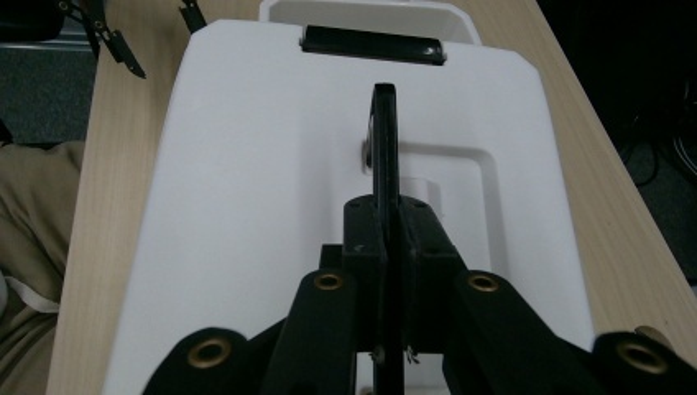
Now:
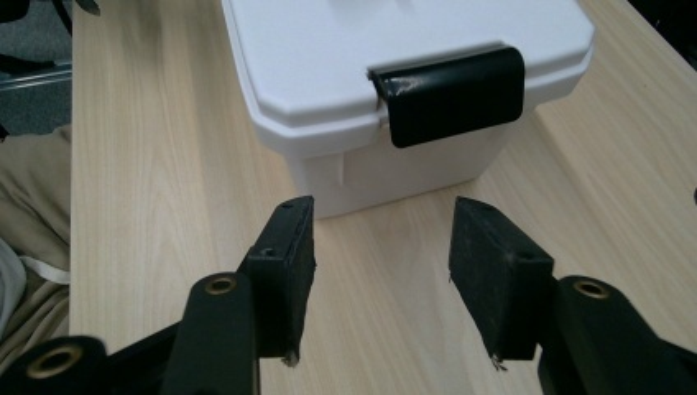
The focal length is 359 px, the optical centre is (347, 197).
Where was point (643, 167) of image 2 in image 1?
[595, 301]
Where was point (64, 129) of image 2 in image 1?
[72, 148]
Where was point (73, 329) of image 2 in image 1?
[59, 383]
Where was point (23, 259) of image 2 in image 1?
[8, 279]
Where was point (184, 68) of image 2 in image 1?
hidden
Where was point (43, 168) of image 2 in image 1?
[47, 191]
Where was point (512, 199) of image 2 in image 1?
hidden
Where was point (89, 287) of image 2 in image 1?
[82, 341]
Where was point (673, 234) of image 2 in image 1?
hidden
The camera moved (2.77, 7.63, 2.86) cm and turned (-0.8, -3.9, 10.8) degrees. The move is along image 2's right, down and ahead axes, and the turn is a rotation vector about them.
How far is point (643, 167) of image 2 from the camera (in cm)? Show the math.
Same point in image 1: (595, 301)
Lens distortion: small
Corrected for the turn = (595, 301) rotated by (0.8, 3.9, -10.8) degrees = (648, 248)
Shift in y = 248 - 167 = 81 px
Pixels from centre = 248 - 197 = 51 px
Depth = (focal length * move down - pixels from centre * move ahead) / shift = (359 * 7.63 - 51 * 2.86) / 81 = (2739.17 - 145.86) / 81 = 2593.31 / 81 = 32.0 cm
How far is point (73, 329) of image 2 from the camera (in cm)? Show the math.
Same point in image 1: (59, 383)
Lens distortion: small
Corrected for the turn = (59, 383) rotated by (0.8, 3.9, -10.8) degrees = (135, 414)
Shift in y = 414 - 329 = 85 px
Pixels from centre = 414 - 197 = 217 px
Depth = (focal length * move down - pixels from centre * move ahead) / shift = (359 * 7.63 - 217 * 2.86) / 85 = (2739.17 - 620.62) / 85 = 2118.55 / 85 = 24.9 cm
